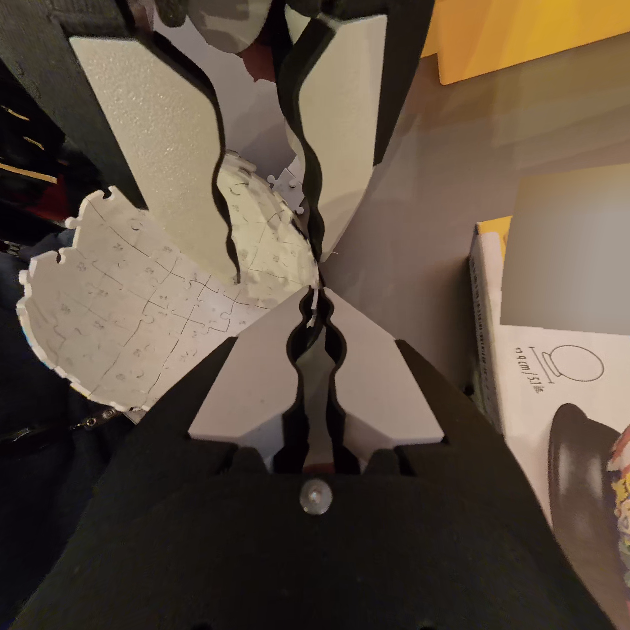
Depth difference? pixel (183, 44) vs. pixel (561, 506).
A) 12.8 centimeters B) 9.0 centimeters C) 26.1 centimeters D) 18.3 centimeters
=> D)
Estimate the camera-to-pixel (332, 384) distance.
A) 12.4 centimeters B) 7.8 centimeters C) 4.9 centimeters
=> B)
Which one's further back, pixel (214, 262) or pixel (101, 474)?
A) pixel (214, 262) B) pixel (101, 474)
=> B)
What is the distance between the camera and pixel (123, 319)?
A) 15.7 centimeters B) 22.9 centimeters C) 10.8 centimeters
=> A)
